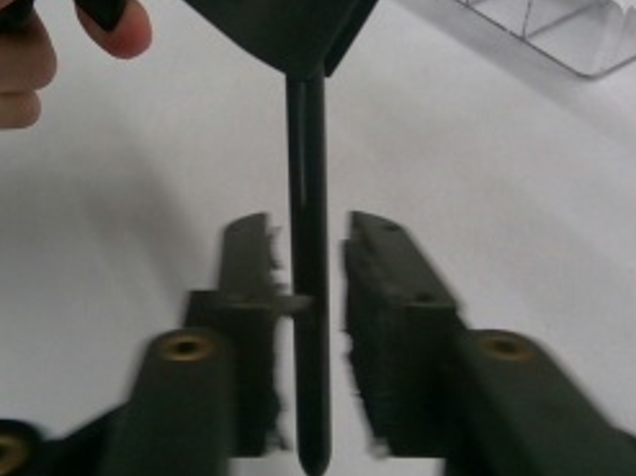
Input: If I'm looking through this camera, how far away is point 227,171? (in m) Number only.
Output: 0.265
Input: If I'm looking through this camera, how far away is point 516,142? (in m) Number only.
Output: 0.258
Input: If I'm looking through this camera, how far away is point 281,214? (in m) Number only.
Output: 0.246
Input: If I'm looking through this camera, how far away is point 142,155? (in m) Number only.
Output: 0.278
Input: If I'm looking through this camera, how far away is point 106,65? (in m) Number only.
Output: 0.327
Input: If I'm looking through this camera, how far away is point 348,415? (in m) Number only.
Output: 0.192
